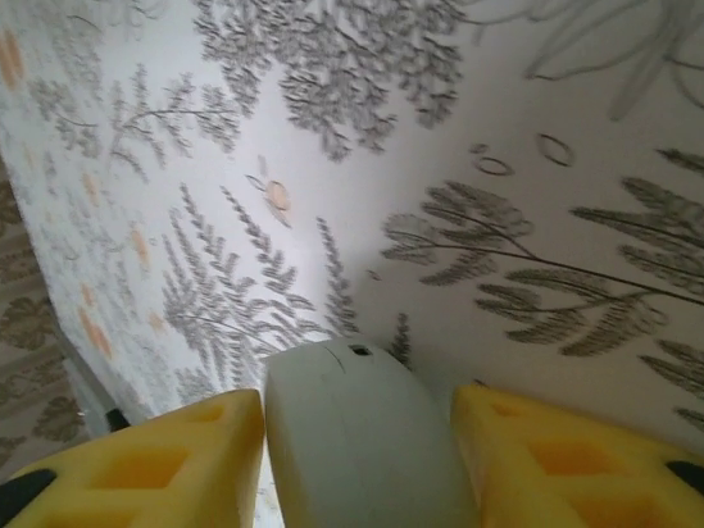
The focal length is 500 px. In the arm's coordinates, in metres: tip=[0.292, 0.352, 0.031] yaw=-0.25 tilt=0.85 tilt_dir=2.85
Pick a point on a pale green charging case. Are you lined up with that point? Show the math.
Pale green charging case: at (349, 438)
Where the gripper would land if lowered vertically: (357, 410)
Gap right in the picture ~ 0.009 m
Gap up in the picture ~ 0.006 m (measured in the arm's xy plane; from this camera angle, the point appears below the landing spot)
Picture right, in the arm's axes = (cos(yaw), sin(yaw)) = (cos(-0.25), sin(-0.25)) = (0.969, -0.247)
Picture up, in the arm's axes = (-sin(yaw), cos(yaw)) = (0.247, 0.969)
Move = gap right * picture right + gap up * picture up = 0.009 * (0.969, -0.247) + 0.006 * (0.247, 0.969) = (0.010, 0.004) m
New position = tip + move = (0.292, 0.352) + (0.010, 0.004) = (0.302, 0.356) m
Length of the move = sqrt(0.010**2 + 0.004**2) = 0.011 m
Lined up (within 0.02 m)? 0.011 < 0.02, so yes
